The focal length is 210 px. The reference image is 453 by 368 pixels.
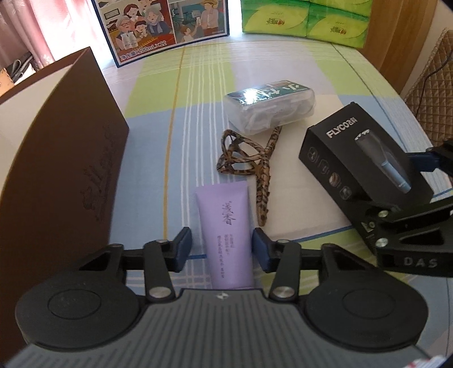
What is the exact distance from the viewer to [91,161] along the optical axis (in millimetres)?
152

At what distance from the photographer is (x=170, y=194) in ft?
0.622

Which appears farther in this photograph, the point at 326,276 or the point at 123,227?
the point at 123,227

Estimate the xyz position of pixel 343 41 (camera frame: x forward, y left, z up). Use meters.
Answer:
(0.306, -0.250, 0.282)

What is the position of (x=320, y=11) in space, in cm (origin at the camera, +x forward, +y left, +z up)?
(26.8, -18.6, 31.5)

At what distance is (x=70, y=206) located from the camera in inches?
4.74

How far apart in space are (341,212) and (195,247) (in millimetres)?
133

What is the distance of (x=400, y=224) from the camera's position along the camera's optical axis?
85mm

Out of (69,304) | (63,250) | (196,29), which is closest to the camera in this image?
(69,304)

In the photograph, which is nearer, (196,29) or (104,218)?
(104,218)

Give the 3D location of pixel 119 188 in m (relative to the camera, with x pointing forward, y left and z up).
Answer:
(0.196, 0.103, -0.009)

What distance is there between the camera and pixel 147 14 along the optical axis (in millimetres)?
252

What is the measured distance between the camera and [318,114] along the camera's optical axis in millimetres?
226

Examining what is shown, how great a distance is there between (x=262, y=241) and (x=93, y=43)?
1467 millimetres

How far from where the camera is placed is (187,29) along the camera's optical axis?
303 millimetres

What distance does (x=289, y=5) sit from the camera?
27.4 cm

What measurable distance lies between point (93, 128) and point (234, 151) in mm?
132

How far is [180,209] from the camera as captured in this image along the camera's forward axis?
18.2 centimetres

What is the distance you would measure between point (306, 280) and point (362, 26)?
17.92 inches

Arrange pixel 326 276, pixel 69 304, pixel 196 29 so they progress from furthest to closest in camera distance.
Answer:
pixel 196 29, pixel 326 276, pixel 69 304

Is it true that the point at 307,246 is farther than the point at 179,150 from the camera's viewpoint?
No

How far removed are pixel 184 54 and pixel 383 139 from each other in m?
0.321

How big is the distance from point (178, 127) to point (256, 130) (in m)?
0.090
